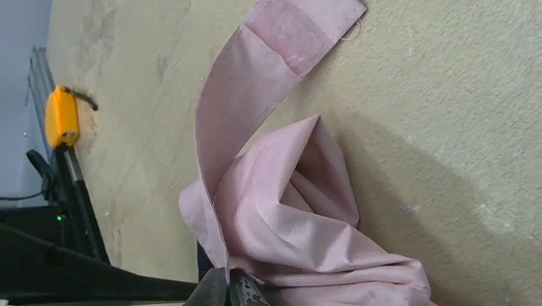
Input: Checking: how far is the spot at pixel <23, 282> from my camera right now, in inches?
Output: Approx. 6 inches
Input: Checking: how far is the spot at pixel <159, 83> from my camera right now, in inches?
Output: Approx. 11 inches
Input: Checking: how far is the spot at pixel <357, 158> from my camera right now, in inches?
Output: Approx. 6 inches
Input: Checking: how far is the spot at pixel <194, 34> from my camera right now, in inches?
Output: Approx. 9 inches
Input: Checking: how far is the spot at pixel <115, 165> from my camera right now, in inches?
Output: Approx. 14 inches
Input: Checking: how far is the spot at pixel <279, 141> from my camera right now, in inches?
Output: Approx. 5 inches
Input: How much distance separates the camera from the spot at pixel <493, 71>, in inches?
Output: Approx. 5 inches
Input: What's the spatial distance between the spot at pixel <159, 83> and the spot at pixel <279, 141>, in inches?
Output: Approx. 6 inches
